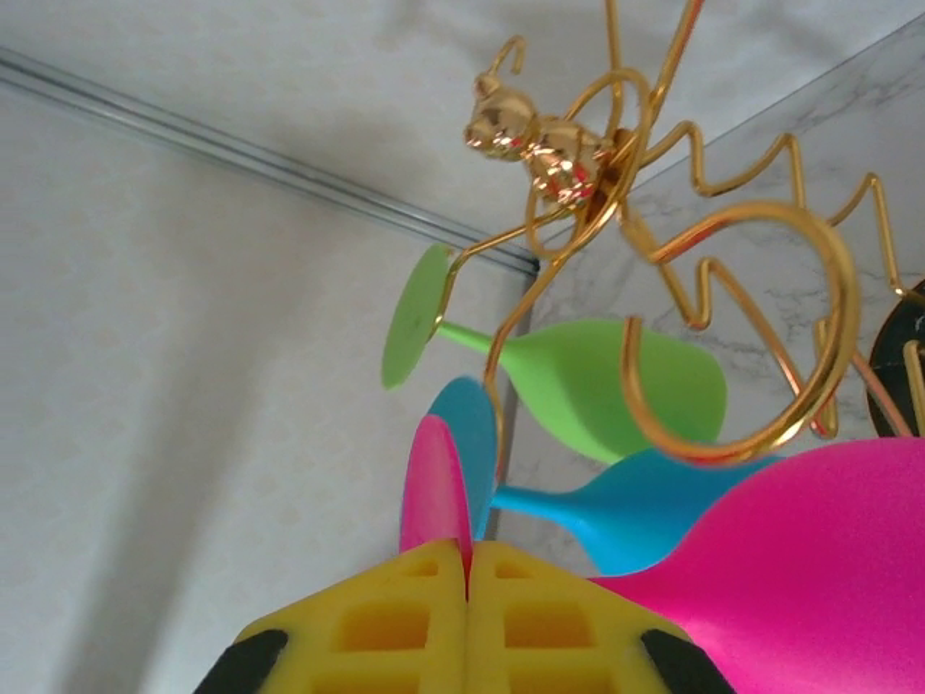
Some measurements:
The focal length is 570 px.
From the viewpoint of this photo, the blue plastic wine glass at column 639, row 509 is 20.4 cm away.
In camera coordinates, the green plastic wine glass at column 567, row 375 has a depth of 28.2 cm.
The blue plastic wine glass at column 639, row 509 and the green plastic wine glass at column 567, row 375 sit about 9.1 cm from each other.
